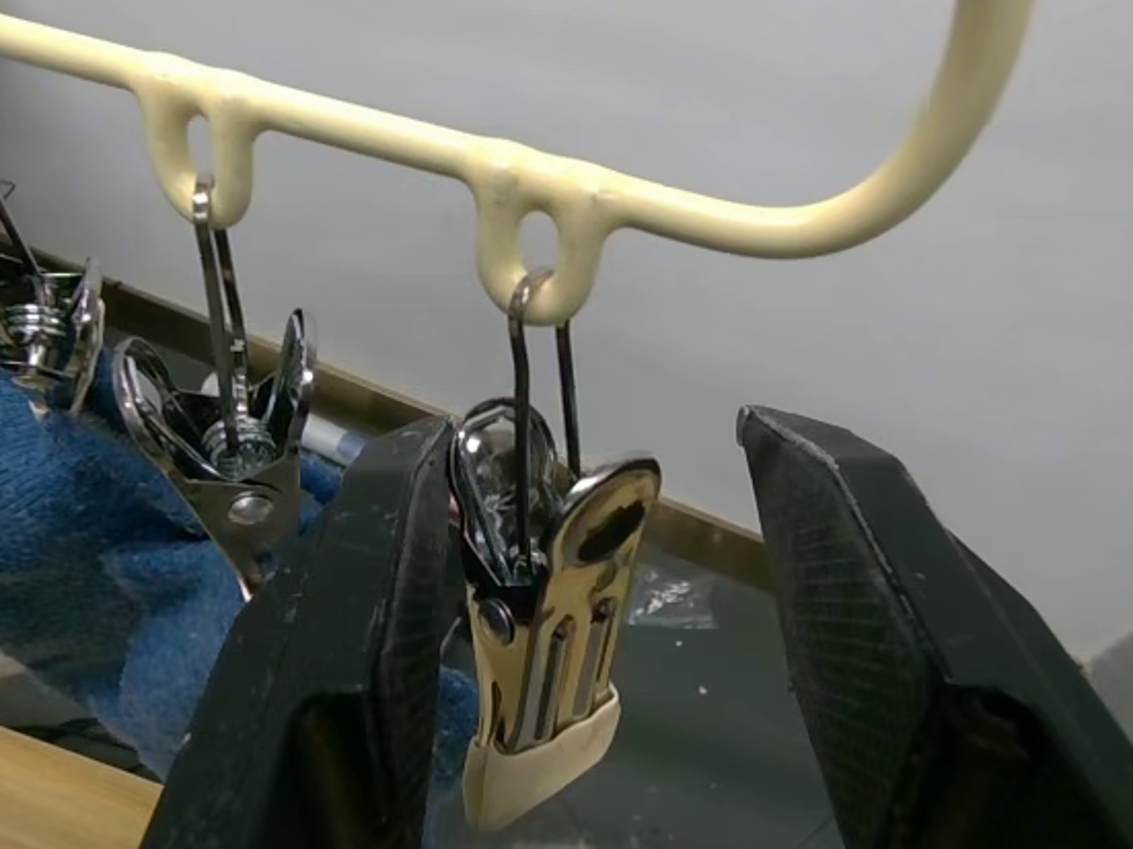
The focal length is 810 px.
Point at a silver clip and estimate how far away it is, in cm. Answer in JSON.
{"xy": [552, 531], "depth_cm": 10.7}
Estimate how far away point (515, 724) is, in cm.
12.1
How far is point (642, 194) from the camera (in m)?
0.097
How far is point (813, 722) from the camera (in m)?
0.081
